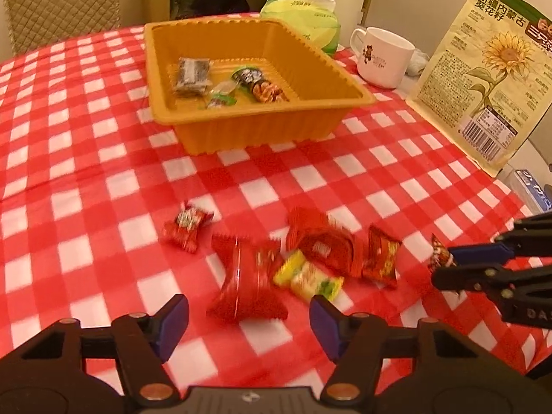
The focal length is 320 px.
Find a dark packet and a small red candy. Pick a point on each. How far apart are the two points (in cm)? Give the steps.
Dark packet: at (192, 74), depth ≈ 36.6 cm
Small red candy: at (187, 226), depth ≈ 23.6 cm
Offset across the image ≈ 19.1 cm
Depth offset = 36.6 - 23.6 = 13.0 cm
Straight-line distance = √(offset across the image² + depth offset²) = √(19.1² + 13.0²) = 23.1 cm
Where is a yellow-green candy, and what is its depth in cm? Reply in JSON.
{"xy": [308, 279], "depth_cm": 22.5}
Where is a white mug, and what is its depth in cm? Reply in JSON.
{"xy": [382, 57], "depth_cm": 41.3}
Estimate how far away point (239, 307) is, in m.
0.20
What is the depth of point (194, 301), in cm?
21.7
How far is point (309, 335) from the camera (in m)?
0.21
